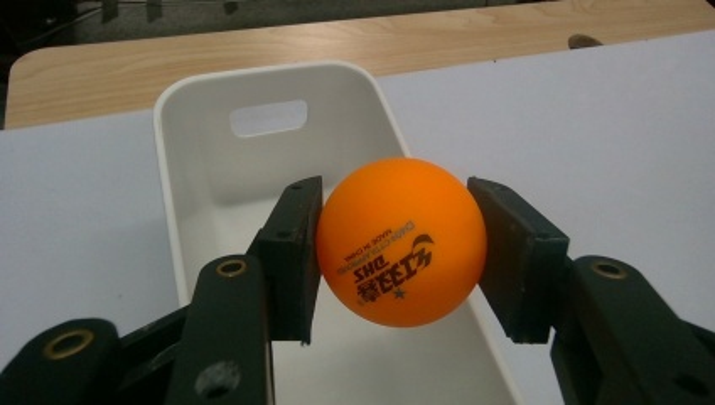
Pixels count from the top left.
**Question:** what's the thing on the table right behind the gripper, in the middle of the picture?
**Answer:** it's a white plastic tray with a handle slot at the far end.

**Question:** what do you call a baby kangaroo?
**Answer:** a joey

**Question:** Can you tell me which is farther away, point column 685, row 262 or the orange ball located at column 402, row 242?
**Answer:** Point column 685, row 262

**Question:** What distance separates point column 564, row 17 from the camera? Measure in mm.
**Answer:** 434 millimeters

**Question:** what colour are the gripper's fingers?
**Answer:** very dark, almost black

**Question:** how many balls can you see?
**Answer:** there's just one ball.

